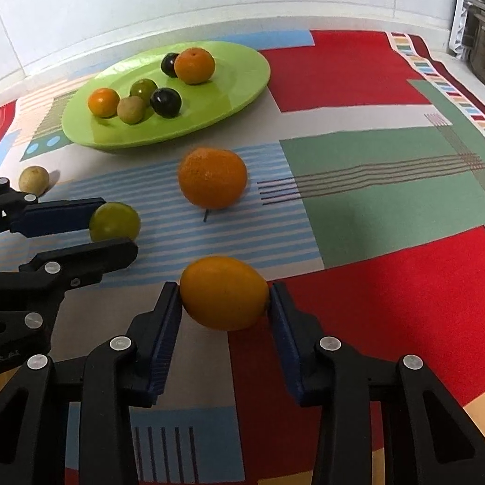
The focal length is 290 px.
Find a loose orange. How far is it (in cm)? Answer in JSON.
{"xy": [213, 178], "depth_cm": 15.3}
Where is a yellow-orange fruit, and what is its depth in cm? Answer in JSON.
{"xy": [224, 293], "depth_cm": 10.3}
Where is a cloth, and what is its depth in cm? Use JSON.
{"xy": [383, 181], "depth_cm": 17.6}
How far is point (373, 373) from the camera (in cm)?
6.3
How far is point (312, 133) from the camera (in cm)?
21.3
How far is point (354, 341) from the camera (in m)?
0.118
